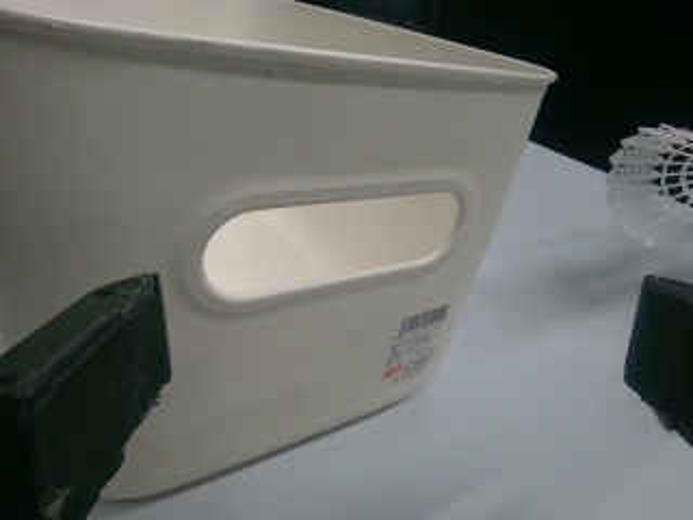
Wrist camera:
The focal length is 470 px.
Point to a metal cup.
can't see any metal cup
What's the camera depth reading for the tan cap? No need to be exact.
not in this picture
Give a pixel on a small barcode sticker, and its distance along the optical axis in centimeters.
(416, 345), 20 centimetres
